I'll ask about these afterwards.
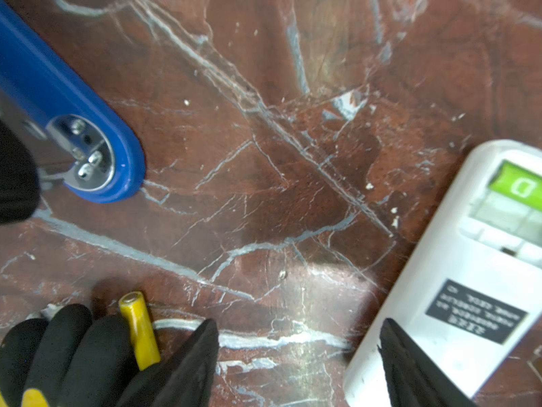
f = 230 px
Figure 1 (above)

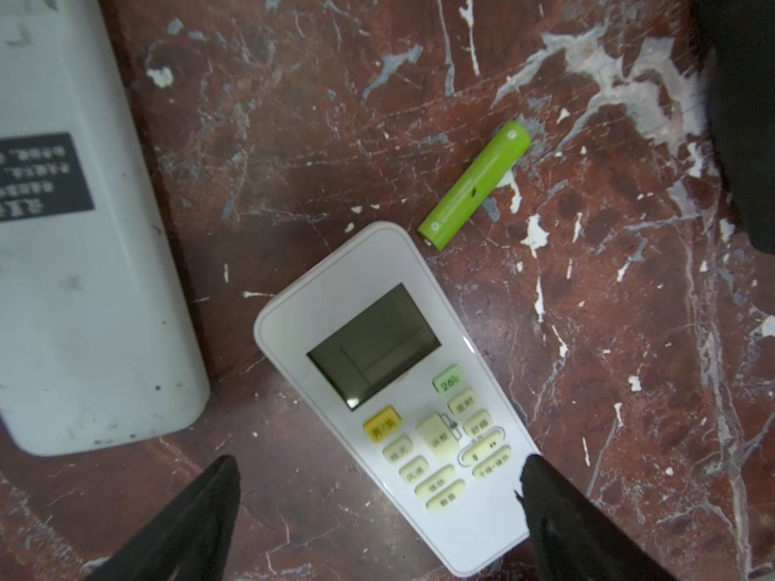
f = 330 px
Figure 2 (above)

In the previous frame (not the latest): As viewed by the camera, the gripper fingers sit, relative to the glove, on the right.
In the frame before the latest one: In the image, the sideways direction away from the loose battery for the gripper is right.
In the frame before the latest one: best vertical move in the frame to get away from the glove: up
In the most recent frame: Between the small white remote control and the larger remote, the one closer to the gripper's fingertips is the small white remote control.
